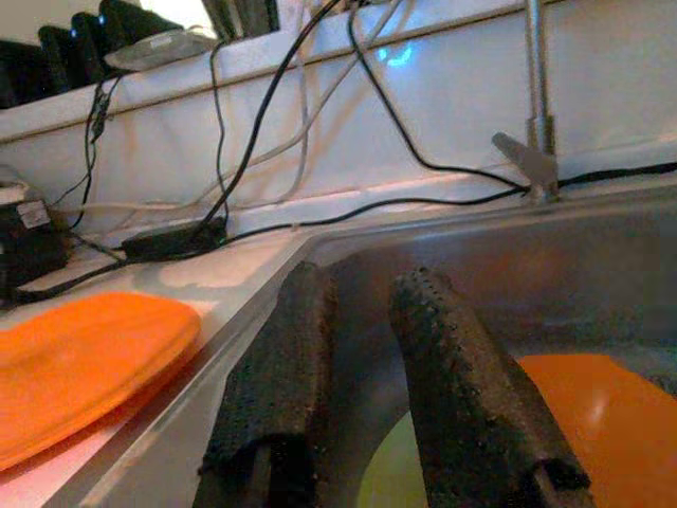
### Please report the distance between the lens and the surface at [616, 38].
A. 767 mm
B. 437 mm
B

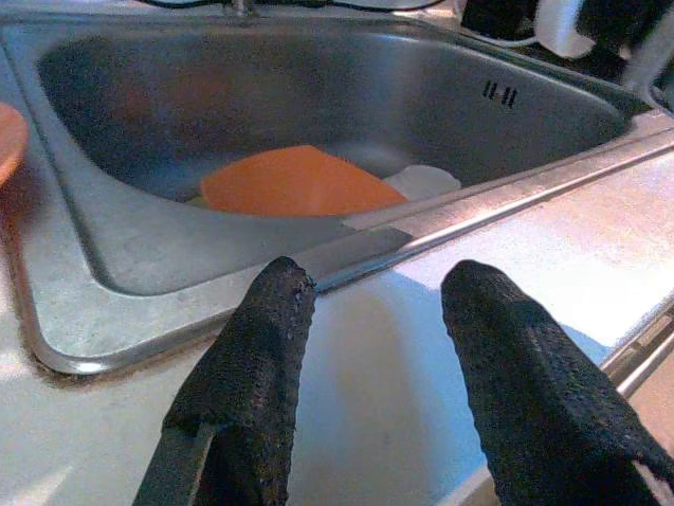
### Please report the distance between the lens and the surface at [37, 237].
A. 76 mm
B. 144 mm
B

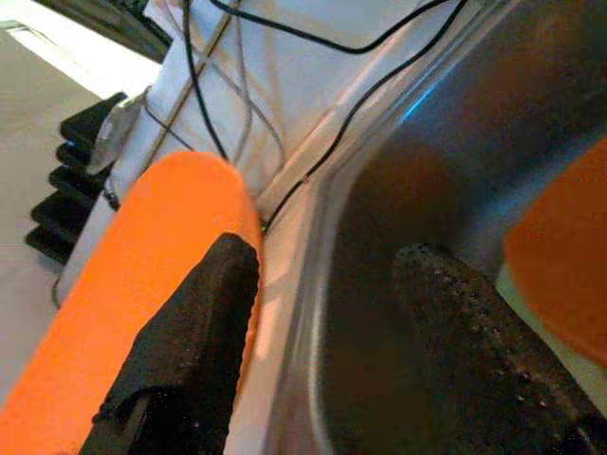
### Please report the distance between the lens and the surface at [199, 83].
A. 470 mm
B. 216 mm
A

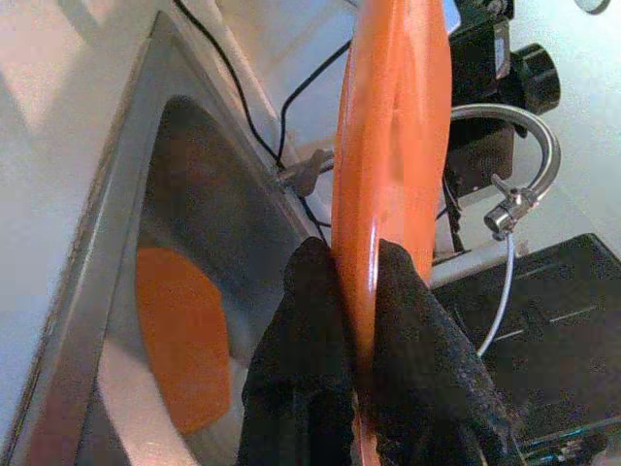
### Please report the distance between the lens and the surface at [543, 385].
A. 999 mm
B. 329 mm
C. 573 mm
C

